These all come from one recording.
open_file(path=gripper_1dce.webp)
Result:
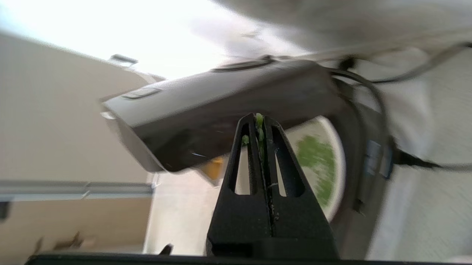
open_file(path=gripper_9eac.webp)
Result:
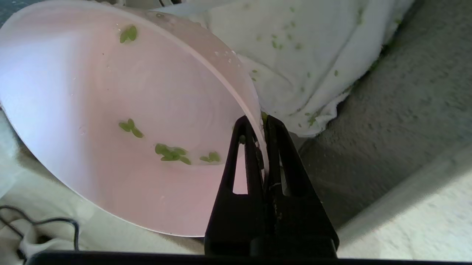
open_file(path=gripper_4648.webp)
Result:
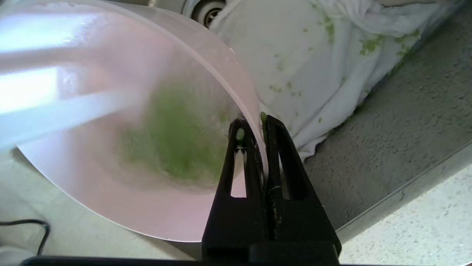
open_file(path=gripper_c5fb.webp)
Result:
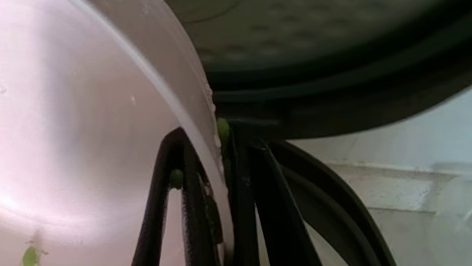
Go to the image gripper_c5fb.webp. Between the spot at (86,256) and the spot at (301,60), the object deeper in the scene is the spot at (301,60).
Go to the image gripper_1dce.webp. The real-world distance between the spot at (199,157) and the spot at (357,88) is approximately 0.277 metres.
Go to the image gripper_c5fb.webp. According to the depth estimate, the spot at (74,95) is 0.144 metres from the camera.
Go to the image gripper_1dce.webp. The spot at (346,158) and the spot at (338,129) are 0.040 metres apart.
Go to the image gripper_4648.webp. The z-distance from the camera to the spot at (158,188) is 0.160 metres.
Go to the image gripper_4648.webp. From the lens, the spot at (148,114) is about 0.157 metres away.
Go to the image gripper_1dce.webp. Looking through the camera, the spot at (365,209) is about 0.310 metres away.
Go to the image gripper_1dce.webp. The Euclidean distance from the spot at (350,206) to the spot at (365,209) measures 0.020 metres.
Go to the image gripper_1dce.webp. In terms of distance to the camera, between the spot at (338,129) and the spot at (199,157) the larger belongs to the spot at (338,129).
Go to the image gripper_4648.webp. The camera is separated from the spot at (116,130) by 0.152 metres.
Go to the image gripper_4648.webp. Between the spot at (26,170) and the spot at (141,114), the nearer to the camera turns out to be the spot at (141,114).
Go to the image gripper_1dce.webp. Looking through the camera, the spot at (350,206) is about 0.312 metres away.
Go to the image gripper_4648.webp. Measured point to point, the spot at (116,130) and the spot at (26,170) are 0.329 metres apart.
